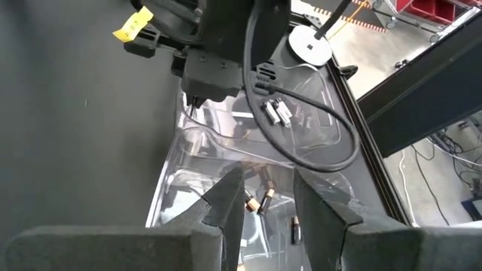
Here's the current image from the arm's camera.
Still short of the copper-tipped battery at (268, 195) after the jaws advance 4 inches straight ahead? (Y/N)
Y
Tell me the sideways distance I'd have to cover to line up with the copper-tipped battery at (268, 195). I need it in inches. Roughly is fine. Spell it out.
one inch right
